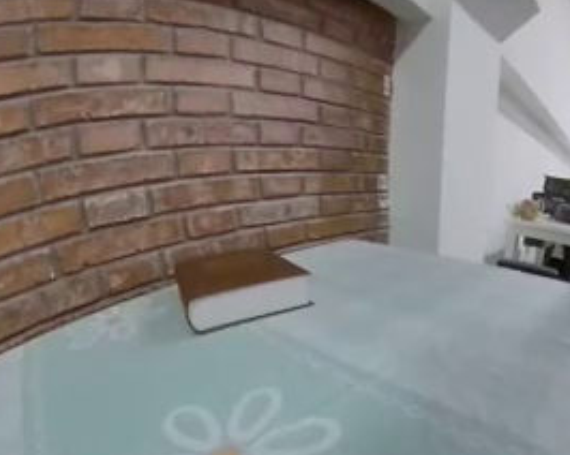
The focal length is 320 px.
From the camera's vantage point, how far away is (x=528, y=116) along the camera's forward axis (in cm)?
189.8

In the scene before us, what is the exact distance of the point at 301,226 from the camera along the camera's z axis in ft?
2.799

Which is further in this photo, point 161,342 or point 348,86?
point 348,86

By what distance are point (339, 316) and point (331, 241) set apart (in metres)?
0.529

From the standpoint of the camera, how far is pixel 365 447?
178 mm

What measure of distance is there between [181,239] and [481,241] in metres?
0.970

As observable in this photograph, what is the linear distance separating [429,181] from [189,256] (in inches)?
26.43

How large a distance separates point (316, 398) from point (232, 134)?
605 millimetres

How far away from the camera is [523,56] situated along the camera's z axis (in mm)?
1324

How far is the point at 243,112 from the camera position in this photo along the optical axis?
0.742 m

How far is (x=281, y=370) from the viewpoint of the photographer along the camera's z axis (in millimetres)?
294

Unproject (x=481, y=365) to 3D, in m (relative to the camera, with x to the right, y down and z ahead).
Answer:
(0.177, 0.122, 0.242)

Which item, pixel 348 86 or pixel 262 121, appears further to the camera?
pixel 348 86

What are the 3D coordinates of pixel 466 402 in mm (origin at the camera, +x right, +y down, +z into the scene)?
(136, 133, 198)

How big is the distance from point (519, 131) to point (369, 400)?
7.544 feet

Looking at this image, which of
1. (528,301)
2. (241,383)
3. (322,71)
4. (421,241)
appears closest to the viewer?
(241,383)

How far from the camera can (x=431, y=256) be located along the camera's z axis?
2.129 feet

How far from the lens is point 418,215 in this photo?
3.144 ft

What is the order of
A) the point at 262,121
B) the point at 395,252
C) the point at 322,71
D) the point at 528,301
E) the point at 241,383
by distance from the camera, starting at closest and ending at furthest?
the point at 241,383, the point at 528,301, the point at 395,252, the point at 262,121, the point at 322,71

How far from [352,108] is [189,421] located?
0.870m

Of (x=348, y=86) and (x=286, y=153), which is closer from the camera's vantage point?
(x=286, y=153)

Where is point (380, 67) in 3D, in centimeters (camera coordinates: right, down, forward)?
(24.5, -48.7, 97.0)

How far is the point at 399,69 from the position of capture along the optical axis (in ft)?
3.222
